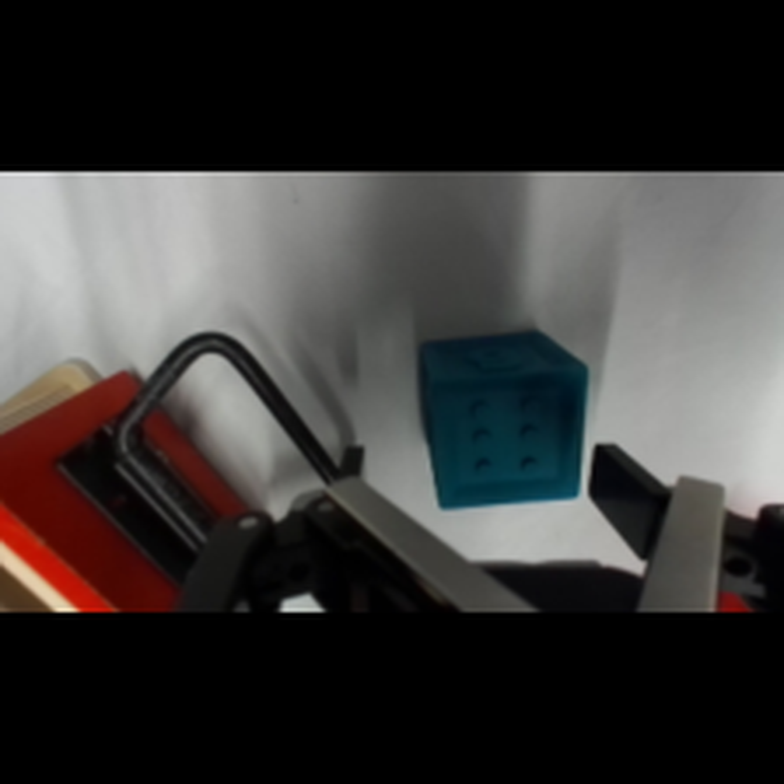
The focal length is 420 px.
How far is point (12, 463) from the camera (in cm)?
12.4
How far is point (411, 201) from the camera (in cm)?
17.4
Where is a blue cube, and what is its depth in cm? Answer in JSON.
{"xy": [505, 414], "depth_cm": 15.7}
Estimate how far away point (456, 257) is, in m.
0.182
